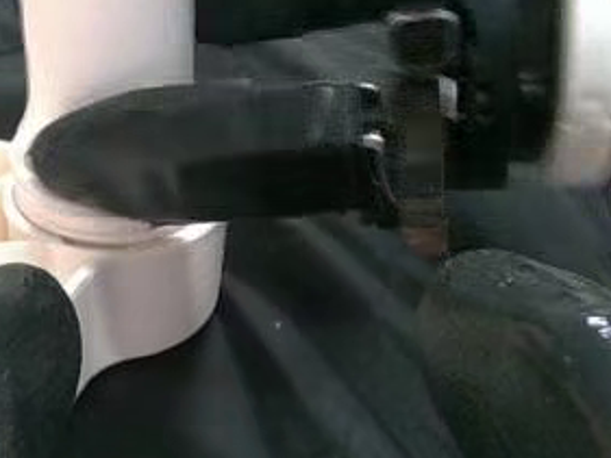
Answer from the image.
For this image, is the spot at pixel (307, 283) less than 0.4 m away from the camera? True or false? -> true
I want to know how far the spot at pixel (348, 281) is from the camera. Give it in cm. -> about 27.1 cm
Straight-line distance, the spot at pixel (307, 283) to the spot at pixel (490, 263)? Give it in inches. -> about 6.9 in
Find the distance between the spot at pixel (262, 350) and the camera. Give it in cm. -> about 24.7 cm
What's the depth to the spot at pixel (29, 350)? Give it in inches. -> about 3.1 in
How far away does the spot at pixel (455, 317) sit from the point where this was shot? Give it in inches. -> about 3.7 in
